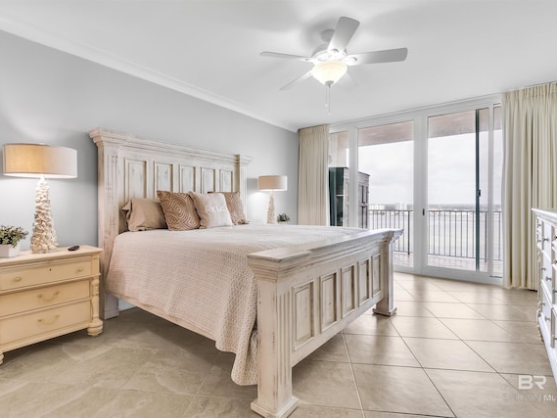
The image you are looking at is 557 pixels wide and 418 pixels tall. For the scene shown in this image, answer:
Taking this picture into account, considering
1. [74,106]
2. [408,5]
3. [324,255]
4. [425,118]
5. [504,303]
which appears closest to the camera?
[324,255]

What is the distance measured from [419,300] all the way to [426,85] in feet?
8.33

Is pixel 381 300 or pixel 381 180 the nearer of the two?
pixel 381 300

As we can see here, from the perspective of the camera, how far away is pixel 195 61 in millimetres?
2890

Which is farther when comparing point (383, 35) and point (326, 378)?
point (383, 35)

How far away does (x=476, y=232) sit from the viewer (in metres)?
4.14

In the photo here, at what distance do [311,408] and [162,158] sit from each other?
2.76 meters

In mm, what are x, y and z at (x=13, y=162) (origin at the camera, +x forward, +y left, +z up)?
(1961, 1856, 321)

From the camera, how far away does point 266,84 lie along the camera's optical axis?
348cm

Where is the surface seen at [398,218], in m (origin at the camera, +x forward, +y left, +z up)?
(5.15, -2.11, -0.17)

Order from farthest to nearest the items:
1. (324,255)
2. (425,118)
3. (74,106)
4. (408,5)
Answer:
(425,118)
(74,106)
(408,5)
(324,255)

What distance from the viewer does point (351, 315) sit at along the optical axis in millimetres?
2146

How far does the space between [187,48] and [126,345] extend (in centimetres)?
260

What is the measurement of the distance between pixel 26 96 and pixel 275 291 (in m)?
2.62

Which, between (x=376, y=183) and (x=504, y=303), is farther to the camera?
(x=376, y=183)

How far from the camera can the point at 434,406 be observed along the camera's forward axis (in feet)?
5.01

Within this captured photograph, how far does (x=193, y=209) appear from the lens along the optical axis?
9.89ft

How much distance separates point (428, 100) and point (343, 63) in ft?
7.60

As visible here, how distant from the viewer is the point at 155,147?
3.11 meters

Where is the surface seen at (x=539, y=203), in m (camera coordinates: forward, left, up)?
(3.51, -3.09, 0.07)

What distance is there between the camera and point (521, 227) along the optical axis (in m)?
3.63

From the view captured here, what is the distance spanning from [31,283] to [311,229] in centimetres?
220

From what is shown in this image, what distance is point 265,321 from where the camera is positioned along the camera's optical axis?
141 cm
